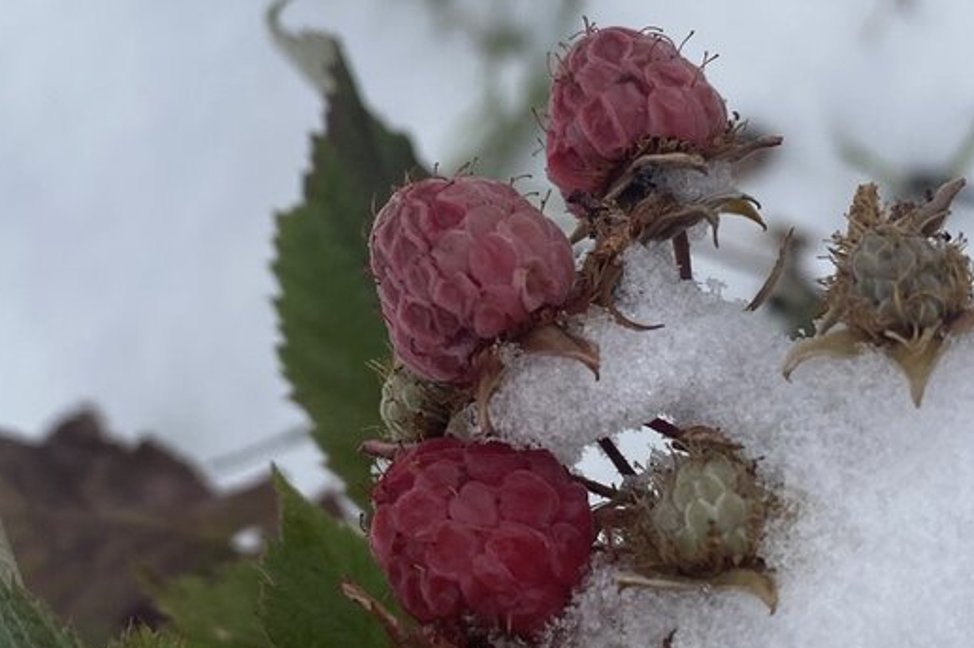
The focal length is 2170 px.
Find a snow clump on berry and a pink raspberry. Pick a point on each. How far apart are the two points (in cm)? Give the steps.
Snow clump on berry: at (860, 637), depth ≈ 16.7 cm
Pink raspberry: at (481, 535), depth ≈ 15.9 cm
Difference across the image ≈ 3.0 cm
Depth difference = 16.7 - 15.9 = 0.8 cm
Straight-line distance = √(difference across the image² + depth difference²) = √(3.0² + 0.8²) = 3.1 cm
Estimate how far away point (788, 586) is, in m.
0.168
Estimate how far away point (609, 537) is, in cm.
17.1
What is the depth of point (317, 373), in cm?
22.4
